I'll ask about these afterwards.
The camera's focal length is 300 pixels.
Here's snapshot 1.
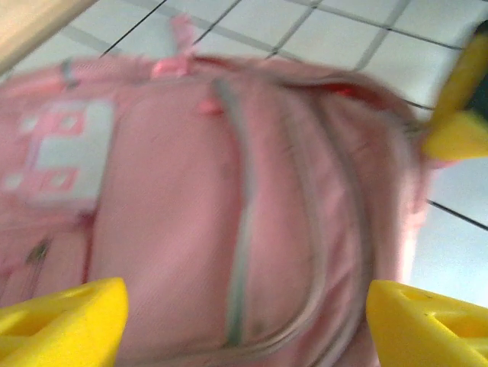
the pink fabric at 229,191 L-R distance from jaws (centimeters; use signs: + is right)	-1.2
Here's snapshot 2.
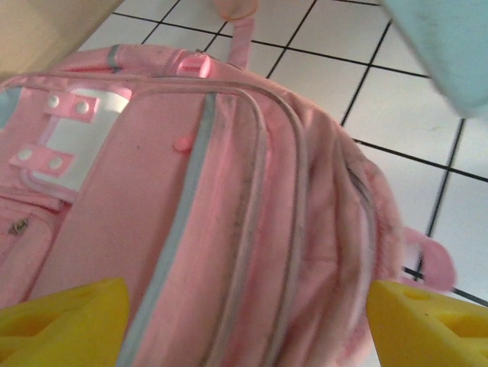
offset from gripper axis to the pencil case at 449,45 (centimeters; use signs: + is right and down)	(8.1, -6.9)
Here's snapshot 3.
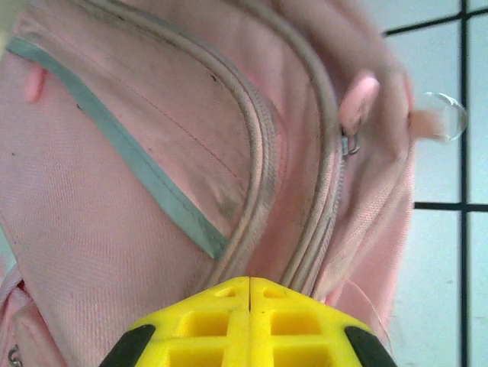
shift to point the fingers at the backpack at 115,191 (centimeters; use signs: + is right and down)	(-6.7, -0.1)
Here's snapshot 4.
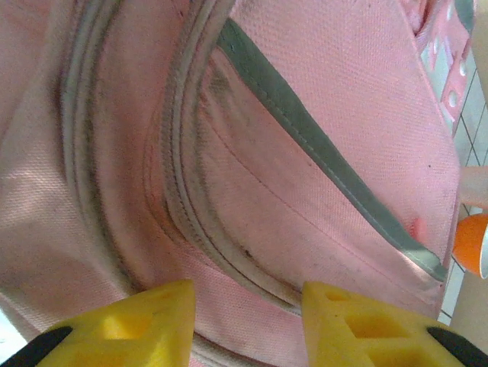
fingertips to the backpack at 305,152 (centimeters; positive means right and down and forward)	(2.4, -2.9, 4.8)
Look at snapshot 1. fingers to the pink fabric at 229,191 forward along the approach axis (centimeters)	12.9
